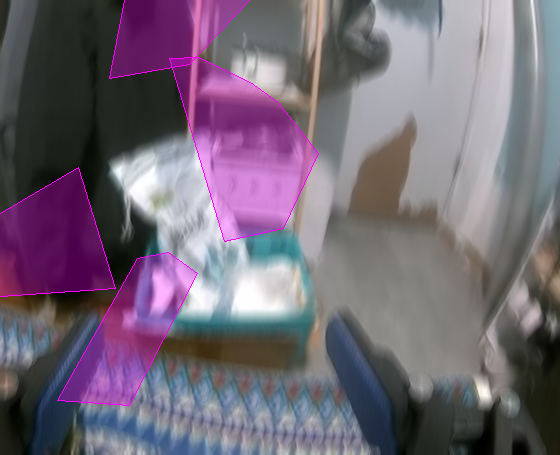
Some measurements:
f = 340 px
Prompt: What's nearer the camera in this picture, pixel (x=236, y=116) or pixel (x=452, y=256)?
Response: pixel (x=236, y=116)

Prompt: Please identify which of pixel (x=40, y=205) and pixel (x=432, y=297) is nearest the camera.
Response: pixel (x=40, y=205)

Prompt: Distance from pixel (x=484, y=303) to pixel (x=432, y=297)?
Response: 11.7 inches

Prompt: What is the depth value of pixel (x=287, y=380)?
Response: 18.5 inches

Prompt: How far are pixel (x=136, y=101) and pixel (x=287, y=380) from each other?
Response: 23.5 inches

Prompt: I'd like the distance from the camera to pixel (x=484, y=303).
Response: 52.2 inches

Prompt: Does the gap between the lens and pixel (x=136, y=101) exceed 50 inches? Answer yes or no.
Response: no

